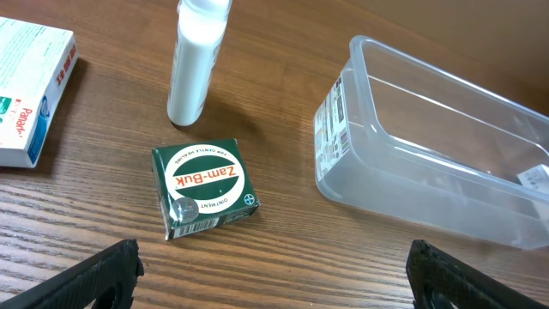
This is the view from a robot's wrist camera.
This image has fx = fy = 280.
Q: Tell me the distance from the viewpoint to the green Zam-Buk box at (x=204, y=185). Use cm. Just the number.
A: 19.1
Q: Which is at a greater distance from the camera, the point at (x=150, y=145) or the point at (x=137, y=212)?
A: point at (x=150, y=145)
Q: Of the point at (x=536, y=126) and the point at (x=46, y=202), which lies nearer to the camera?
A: point at (x=46, y=202)
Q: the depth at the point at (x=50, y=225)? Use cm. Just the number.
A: 16.9
